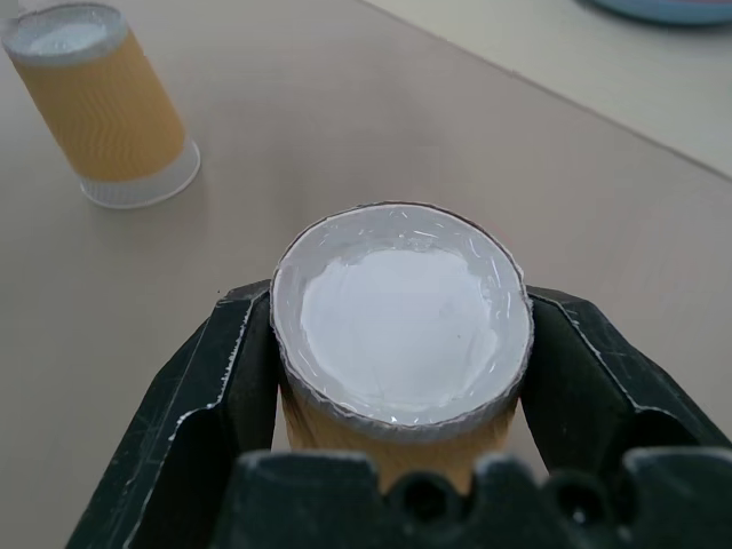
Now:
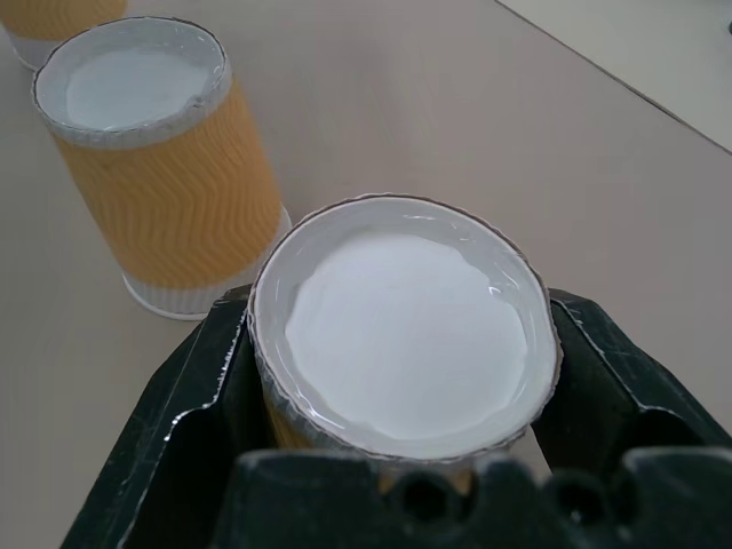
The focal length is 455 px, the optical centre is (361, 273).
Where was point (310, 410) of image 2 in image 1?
moved
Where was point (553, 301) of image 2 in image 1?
on the gripper
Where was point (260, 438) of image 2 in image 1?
on the gripper
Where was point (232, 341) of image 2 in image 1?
on the gripper
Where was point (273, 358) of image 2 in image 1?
moved
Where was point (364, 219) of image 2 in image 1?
moved
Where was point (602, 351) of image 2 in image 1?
on the gripper
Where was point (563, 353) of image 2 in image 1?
on the gripper
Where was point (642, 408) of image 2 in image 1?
on the gripper
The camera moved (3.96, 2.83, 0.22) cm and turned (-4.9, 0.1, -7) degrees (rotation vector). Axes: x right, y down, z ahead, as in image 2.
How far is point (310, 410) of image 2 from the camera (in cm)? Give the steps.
Same point in image 1: it moved, so can't triangulate
Depth by eye ≈ 6.2 cm
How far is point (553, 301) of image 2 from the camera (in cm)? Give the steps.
Same point in image 1: it moves with the camera, so can't triangulate
Depth by eye ≈ 7.7 cm
